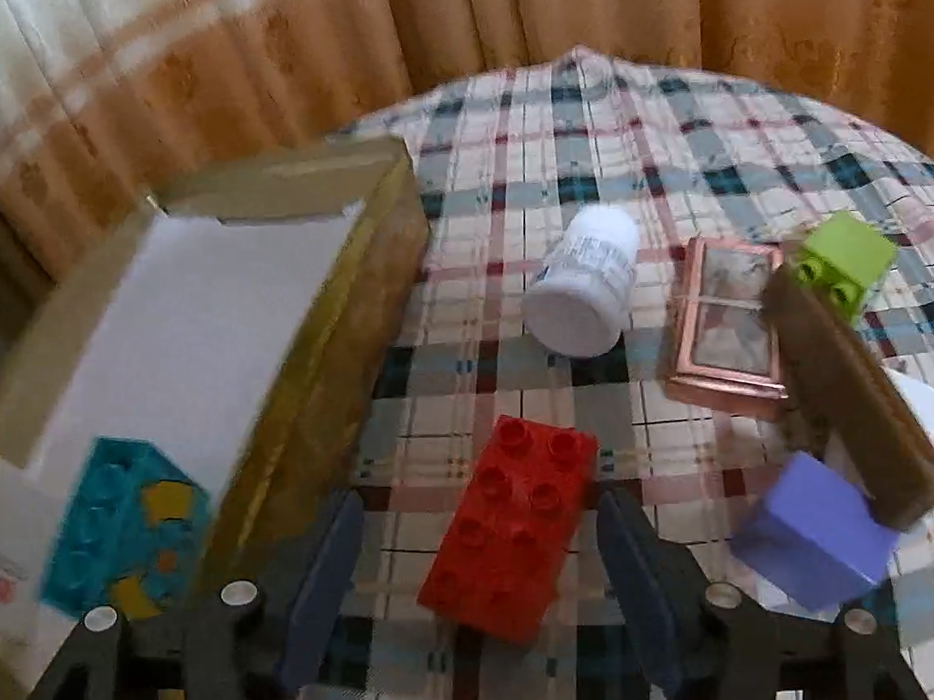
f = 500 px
**Which half of the photo could be discarded by mistake without losing the green brick @ x=845, y=265, right or left?**
left

**After applying np.flipud to the image, which would appear lower, the green brick @ x=845, y=265 or the red brick @ x=509, y=529?**
the green brick

**When shrinking the frame from the left edge only, which survives the crop longest, the red brick @ x=509, y=529 or the green brick @ x=845, y=265?**
the green brick

**Which of the teal brick @ x=122, y=529 or the brown bar could be slid left, as the camera sees it, without getting any closer to the other?**
the teal brick

**Suppose the picture is drawn on a screen starting at its top row. Which shows up first, the brown bar or the purple block @ x=816, y=542?**
the brown bar

